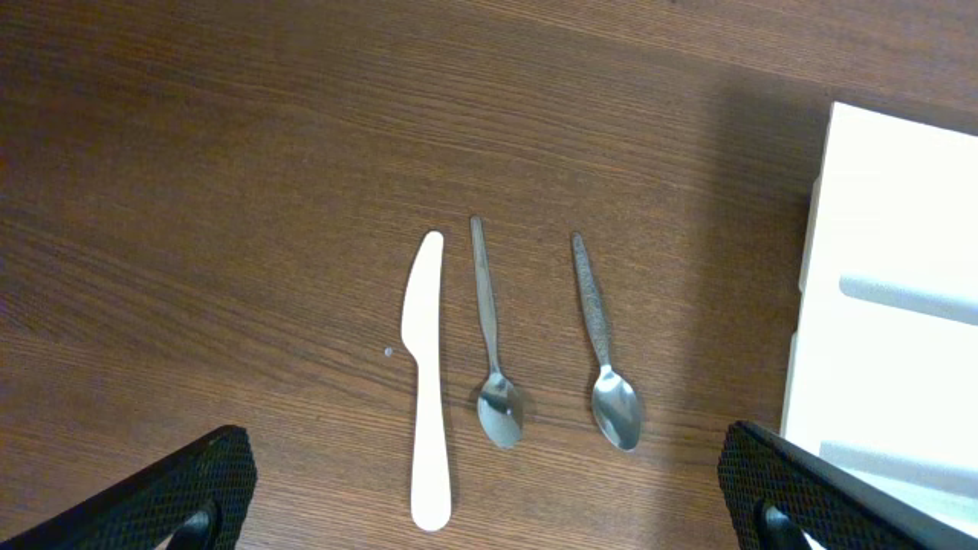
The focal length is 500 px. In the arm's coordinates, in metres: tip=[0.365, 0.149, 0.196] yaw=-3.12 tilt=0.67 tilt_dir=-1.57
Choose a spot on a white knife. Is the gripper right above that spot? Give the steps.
White knife: at (419, 318)
Where the gripper would land: (481, 405)
Error right in the image ≈ -0.039 m
Error up in the image ≈ 0.052 m
Image right, in the arm's axes = (cos(yaw), sin(yaw)) = (cos(-3.12), sin(-3.12)) = (-1.000, -0.022)
Image up, in the arm's axes = (-sin(yaw), cos(yaw)) = (0.022, -1.000)
Move = error right · image right + error up · image up = -0.039 · (-1.000, -0.022) + 0.052 · (0.022, -1.000) = (0.040, -0.051) m
Target = tip + move = (0.365, 0.149) + (0.040, -0.051) = (0.405, 0.098) m
Length of the move = √(0.040² + (-0.051)²) = 0.065 m
Lined up (within 0.02 m)? 0.065 ≥ 0.02, so no
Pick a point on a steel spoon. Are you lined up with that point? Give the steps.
Steel spoon: at (616, 402)
Where the gripper would land: (481, 405)
Error right in the image ≈ 0.081 m
Error up in the image ≈ 0.003 m
Image right, in the arm's axes = (cos(yaw), sin(yaw)) = (cos(-3.12), sin(-3.12)) = (-1.000, -0.022)
Image up, in the arm's axes = (-sin(yaw), cos(yaw)) = (0.022, -1.000)
Move = error right · image right + error up · image up = 0.081 · (-1.000, -0.022) + 0.003 · (0.022, -1.000) = (-0.081, -0.005) m
Target = tip + move = (0.365, 0.149) + (-0.081, -0.005) = (0.284, 0.144) m
Length of the move = √((-0.081)² + (-0.005)²) = 0.081 m
Lined up (within 0.02 m)? 0.081 ≥ 0.02, so no
